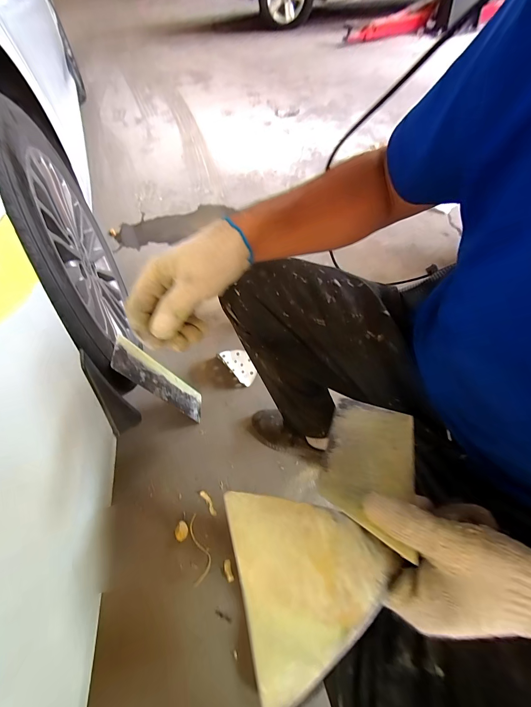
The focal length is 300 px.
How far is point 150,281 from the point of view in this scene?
0.280 metres

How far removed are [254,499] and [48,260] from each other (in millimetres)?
474

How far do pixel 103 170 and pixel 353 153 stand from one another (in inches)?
52.01

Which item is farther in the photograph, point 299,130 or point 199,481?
point 299,130

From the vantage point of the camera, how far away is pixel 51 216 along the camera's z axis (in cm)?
54.5

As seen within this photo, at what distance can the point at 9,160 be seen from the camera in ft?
1.454

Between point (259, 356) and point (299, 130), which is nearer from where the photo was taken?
point (259, 356)

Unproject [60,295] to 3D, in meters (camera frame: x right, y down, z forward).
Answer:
(-0.322, -0.089, 0.456)

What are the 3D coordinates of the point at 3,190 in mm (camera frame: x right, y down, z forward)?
(-369, -227, 410)

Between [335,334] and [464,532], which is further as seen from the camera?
[335,334]

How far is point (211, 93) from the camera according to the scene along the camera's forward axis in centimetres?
225.6

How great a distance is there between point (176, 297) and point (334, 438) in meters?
0.198

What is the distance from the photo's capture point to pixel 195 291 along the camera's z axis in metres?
0.277

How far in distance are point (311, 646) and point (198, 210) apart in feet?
4.926

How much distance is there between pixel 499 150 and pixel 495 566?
0.918 feet

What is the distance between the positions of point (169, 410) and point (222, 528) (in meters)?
0.331

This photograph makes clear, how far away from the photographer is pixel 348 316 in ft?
1.514

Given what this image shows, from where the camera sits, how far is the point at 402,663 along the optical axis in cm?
22.8

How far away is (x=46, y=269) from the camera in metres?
0.445

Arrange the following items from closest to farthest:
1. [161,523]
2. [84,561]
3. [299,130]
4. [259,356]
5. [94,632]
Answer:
[94,632] < [84,561] < [259,356] < [161,523] < [299,130]

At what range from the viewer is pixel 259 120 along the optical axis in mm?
1924

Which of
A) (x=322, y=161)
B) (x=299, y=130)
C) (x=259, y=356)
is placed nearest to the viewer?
(x=259, y=356)

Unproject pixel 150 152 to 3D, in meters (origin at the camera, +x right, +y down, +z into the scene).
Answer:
(-0.659, -1.123, 1.721)
